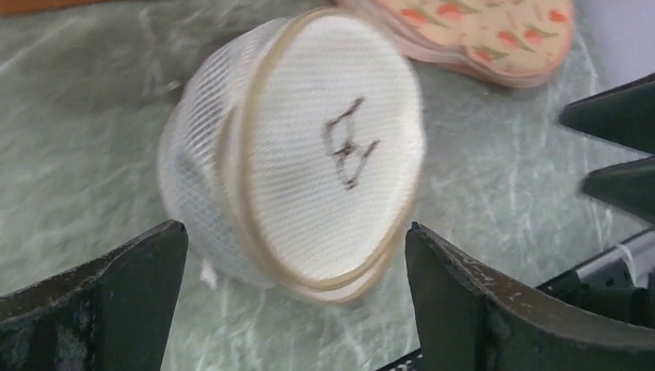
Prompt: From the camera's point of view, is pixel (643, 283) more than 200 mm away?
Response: yes

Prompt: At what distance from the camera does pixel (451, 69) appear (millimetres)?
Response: 487 mm

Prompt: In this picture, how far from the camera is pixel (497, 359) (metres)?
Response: 0.076 m

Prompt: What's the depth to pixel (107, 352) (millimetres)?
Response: 91 mm

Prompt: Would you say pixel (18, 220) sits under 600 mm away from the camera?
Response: yes

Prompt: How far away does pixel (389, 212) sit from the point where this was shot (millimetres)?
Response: 317 mm

